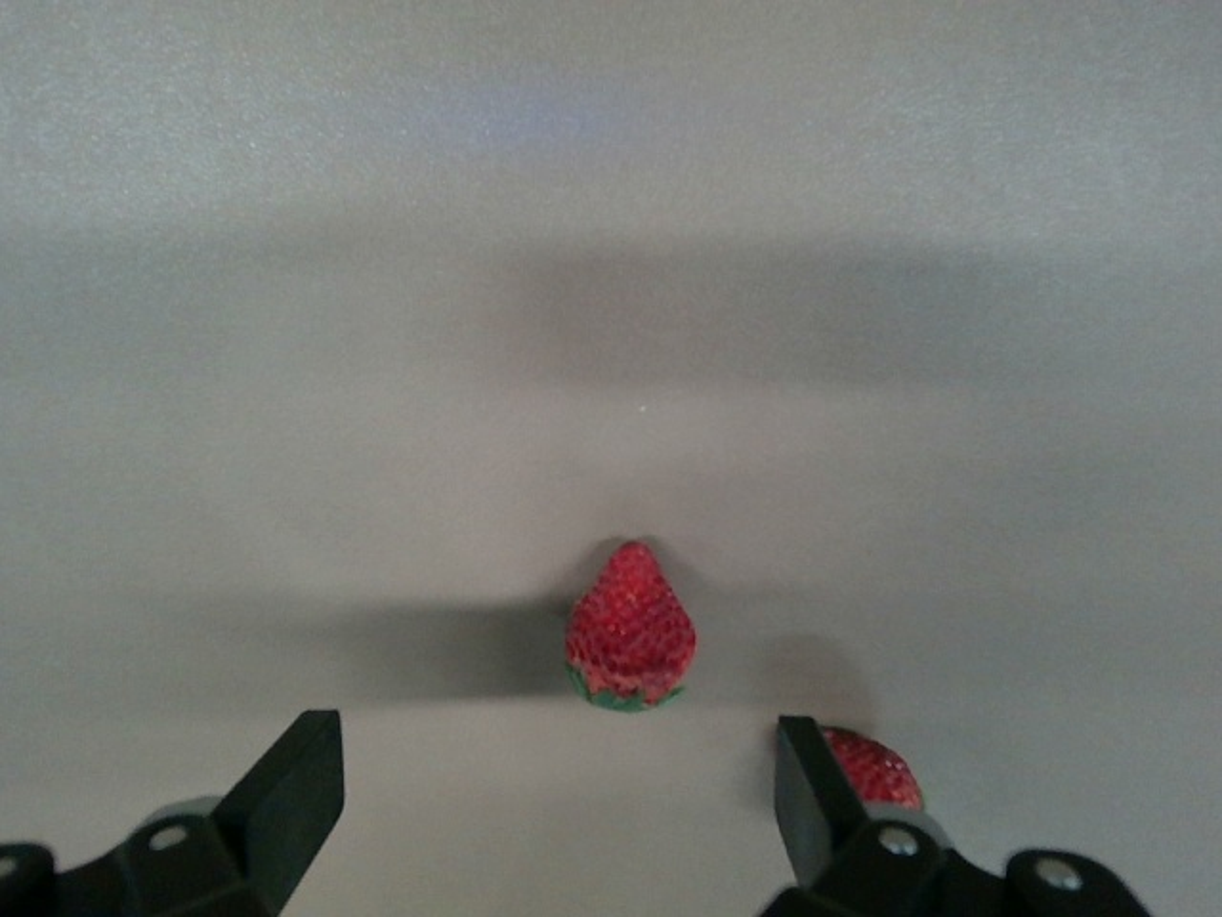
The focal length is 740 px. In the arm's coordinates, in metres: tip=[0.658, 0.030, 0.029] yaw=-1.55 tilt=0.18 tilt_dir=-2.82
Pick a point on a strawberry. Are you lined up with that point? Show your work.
Strawberry: at (631, 640)
Where the gripper would land: (567, 656)
Error right in the picture ~ 0.014 m
Error up in the picture ~ 0.017 m
Picture right, in the arm's axes = (cos(yaw), sin(yaw)) = (cos(-1.55), sin(-1.55)) = (0.021, -1.000)
Picture up, in the arm's axes = (-sin(yaw), cos(yaw)) = (1.000, 0.021)
Move = error right * picture right + error up * picture up = 0.014 * (0.021, -1.000) + 0.017 * (1.000, 0.021) = (0.017, -0.014) m
Target = tip + move = (0.658, 0.030) + (0.017, -0.014) = (0.675, 0.016) m
Distance to move = sqrt(0.017**2 + (-0.014)**2) = 0.022 m
Lined up (within 0.02 m)? 0.022 >= 0.02, so no
